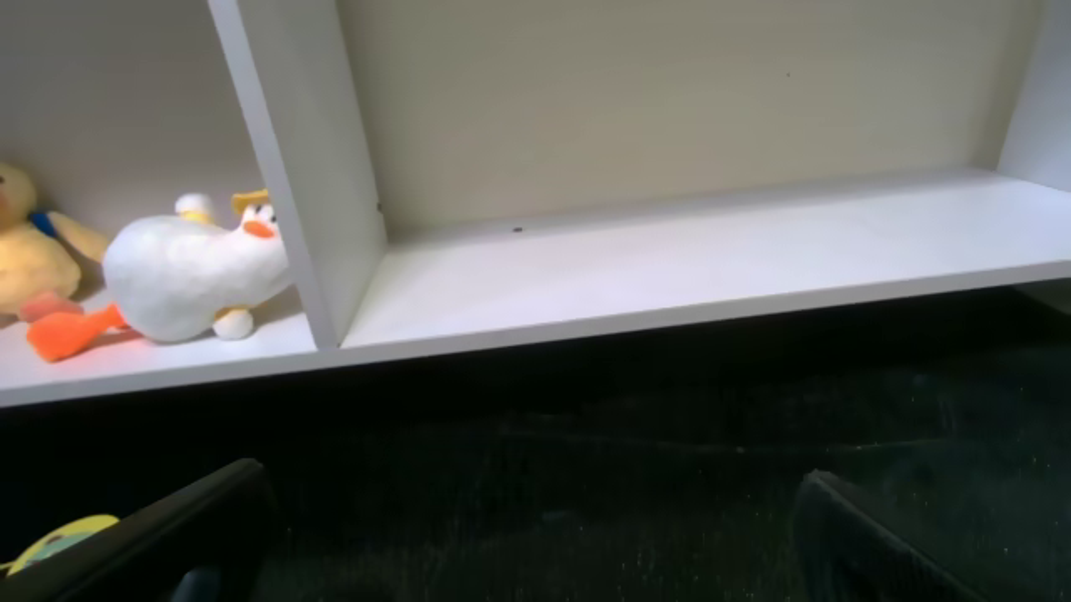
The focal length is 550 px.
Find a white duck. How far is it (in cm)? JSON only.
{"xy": [191, 273], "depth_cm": 31.5}
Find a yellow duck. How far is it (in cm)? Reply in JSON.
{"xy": [39, 268], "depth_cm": 38.0}
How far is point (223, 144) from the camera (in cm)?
42.6
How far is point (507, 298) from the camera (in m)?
0.344
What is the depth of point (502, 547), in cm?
28.9
